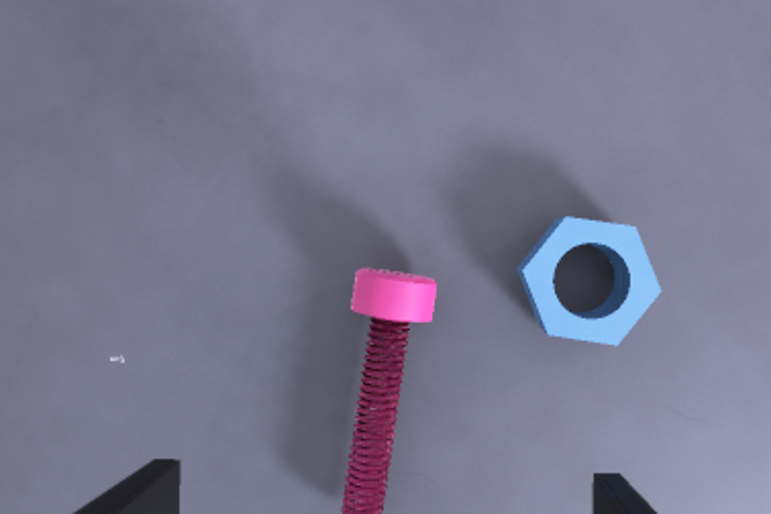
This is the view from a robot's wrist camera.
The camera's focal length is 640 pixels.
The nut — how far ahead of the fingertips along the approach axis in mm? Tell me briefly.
About 46 mm along the axis.
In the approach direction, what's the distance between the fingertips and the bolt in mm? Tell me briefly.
Looks like 44 mm.
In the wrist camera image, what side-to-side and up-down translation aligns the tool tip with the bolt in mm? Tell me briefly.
5 mm left and 13 mm up, roughly.
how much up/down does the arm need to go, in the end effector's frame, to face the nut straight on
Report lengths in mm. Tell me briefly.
Shift 41 mm up to line up.
